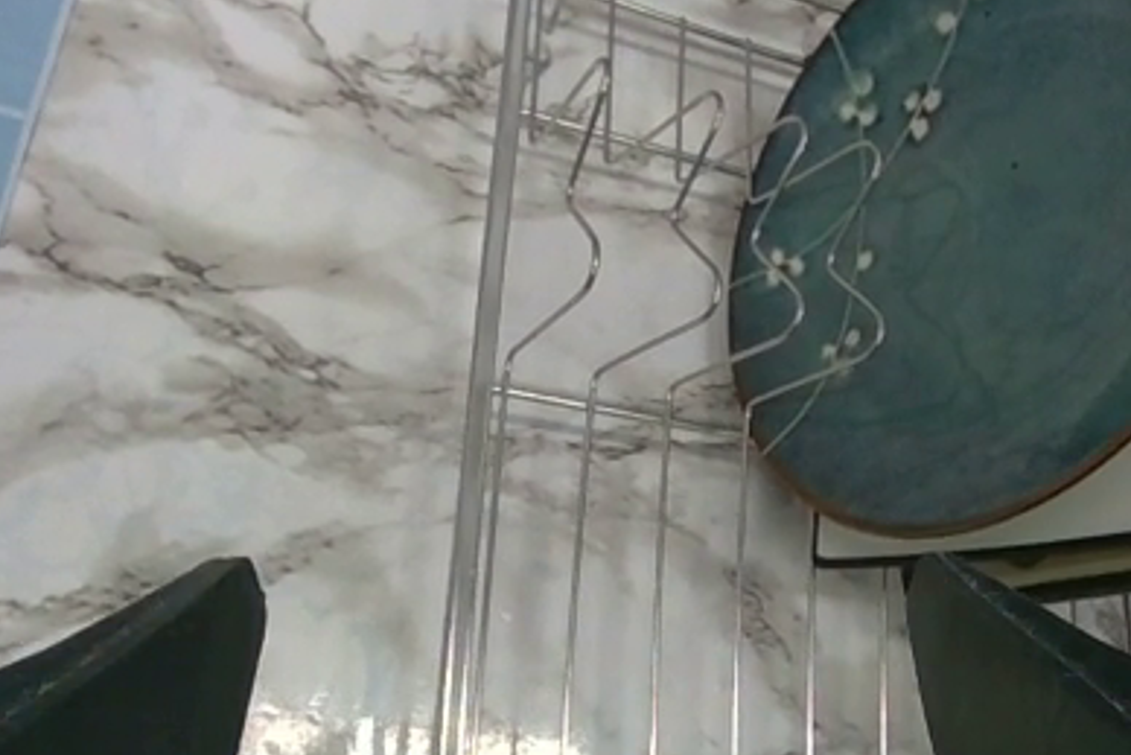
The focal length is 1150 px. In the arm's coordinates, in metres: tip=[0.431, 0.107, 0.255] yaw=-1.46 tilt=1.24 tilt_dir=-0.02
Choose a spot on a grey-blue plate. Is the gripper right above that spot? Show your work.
Grey-blue plate: pixel (1062, 80)
Where the gripper would land: (334, 741)
Error right in the image ≈ 0.179 m
Error up in the image ≈ 0.184 m
Image right, in the arm's axes = (cos(yaw), sin(yaw)) = (cos(-1.46), sin(-1.46)) = (0.111, -0.994)
Image up, in the arm's axes = (-sin(yaw), cos(yaw)) = (0.994, 0.111)
Move = error right × image right + error up × image up = 0.179 × (0.111, -0.994) + 0.184 × (0.994, 0.111) = (0.203, -0.158) m
New position = tip + move = (0.431, 0.107) + (0.203, -0.158) = (0.634, -0.051) m
Distance to move = √(0.203² + (-0.158)²) = 0.257 m
Lined up (within 0.02 m)? 0.257 ≥ 0.02, so no
